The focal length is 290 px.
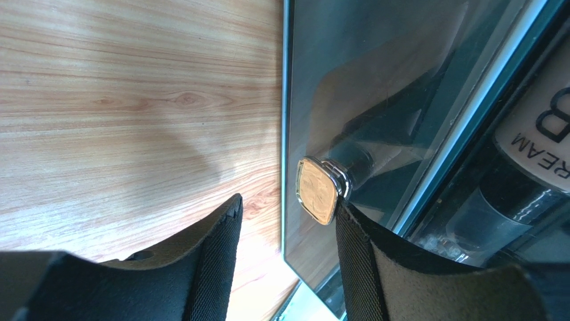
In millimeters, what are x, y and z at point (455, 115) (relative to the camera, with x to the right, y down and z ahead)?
(53, -15, 91)

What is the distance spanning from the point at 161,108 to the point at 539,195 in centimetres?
12.7

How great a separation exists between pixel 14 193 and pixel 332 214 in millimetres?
119

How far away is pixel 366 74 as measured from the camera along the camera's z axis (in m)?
0.110

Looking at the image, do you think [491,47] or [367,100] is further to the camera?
[367,100]

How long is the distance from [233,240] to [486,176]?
3.75 inches

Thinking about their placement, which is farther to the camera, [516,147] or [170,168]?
[170,168]

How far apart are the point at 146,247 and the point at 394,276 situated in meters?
0.128

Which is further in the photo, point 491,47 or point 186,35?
point 186,35

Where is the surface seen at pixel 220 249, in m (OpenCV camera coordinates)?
(-0.023, 0.029, 0.096)

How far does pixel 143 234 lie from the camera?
0.139m

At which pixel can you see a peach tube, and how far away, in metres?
(535,127), 0.075 metres

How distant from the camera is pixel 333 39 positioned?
113 mm

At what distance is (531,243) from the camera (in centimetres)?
9.5

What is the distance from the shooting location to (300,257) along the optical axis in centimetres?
24.5

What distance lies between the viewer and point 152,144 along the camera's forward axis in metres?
0.114

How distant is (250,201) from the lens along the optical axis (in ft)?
0.633

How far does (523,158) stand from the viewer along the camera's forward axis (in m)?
0.080
